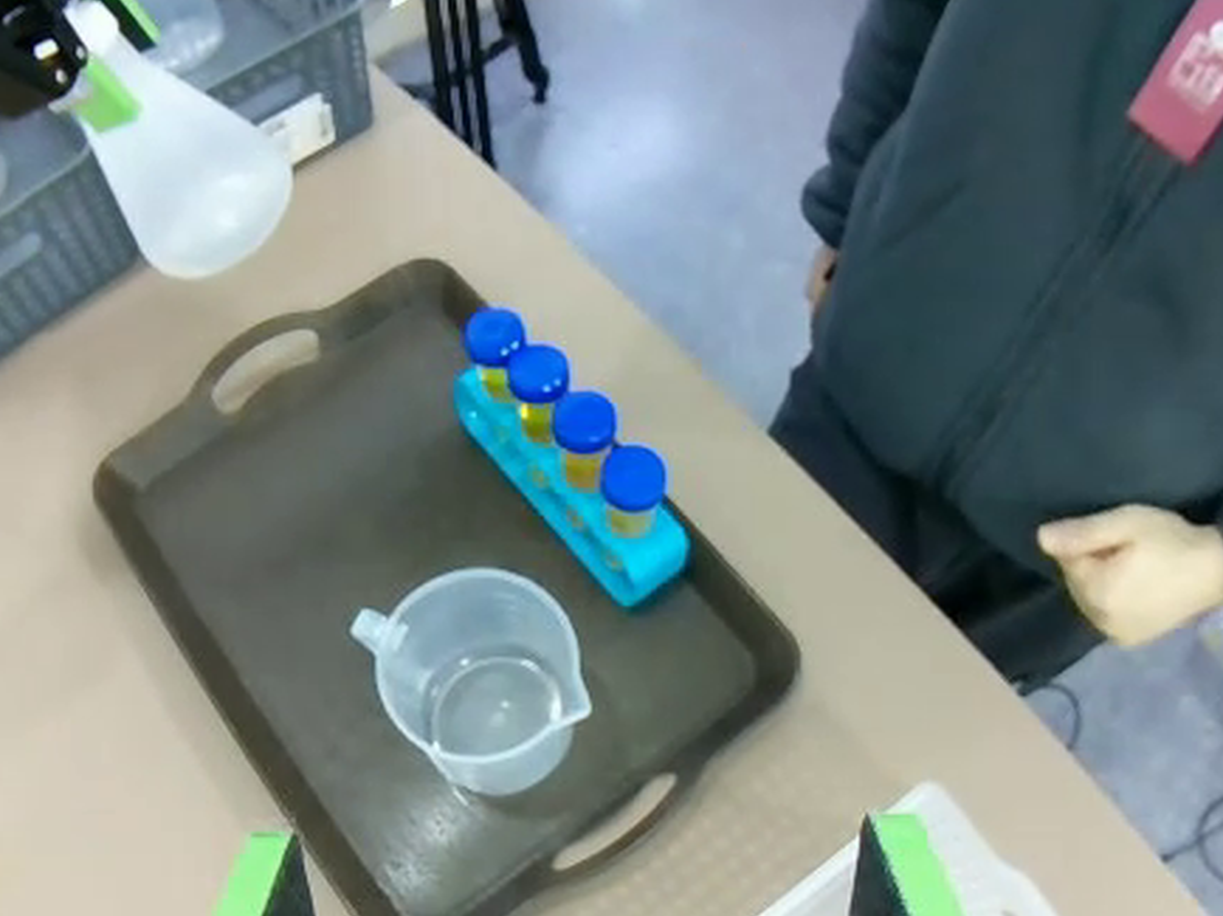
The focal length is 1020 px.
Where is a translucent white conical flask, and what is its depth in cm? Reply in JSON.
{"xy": [201, 184], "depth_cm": 41.7}
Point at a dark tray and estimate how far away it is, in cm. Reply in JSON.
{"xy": [269, 517], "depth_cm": 63.5}
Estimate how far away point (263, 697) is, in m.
0.588
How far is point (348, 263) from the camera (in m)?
0.722
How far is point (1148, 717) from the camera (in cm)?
145.5
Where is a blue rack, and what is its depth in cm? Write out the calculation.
Location: (632, 567)
Endpoints: (462, 374), (669, 582)
Apparent size = sqrt((669 - 462)^2 + (582 - 374)^2) = 293 px
Actual size: about 17.5 cm
Distance = focal length * actual size / apparent size = 1020 * 17.5 / 293 = 60.9 cm
